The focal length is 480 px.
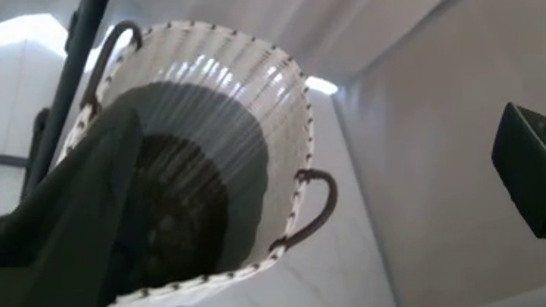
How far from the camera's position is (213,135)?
95.9 centimetres

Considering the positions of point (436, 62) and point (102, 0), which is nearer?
point (102, 0)

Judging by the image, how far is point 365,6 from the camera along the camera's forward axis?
1.276 meters

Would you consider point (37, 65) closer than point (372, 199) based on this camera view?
Yes

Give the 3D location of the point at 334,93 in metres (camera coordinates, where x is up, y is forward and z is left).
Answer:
(0.202, 1.601, -0.205)

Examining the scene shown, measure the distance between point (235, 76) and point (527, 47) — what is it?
74.4cm

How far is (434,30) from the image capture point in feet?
4.318

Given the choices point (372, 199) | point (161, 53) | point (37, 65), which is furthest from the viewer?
point (372, 199)

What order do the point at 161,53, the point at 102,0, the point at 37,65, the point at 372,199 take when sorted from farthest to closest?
the point at 372,199, the point at 37,65, the point at 161,53, the point at 102,0

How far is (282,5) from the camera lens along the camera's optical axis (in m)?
1.247

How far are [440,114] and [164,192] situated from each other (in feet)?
2.476

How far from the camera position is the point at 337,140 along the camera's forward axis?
1502 millimetres

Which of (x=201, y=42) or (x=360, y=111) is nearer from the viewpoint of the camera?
(x=201, y=42)

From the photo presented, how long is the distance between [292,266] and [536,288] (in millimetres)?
550

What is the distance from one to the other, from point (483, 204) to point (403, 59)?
0.481 meters

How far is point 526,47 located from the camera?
1119mm

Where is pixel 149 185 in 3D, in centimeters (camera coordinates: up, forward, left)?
(-6.8, 103.2, 26.5)

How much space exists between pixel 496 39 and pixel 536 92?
0.177 metres

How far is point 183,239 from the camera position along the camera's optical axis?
1005mm

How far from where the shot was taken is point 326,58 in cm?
146.0

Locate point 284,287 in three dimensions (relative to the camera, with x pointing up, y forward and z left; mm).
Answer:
(-316, 1143, -26)

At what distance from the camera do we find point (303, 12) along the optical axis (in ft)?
4.204

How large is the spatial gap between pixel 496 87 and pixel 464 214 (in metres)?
0.328
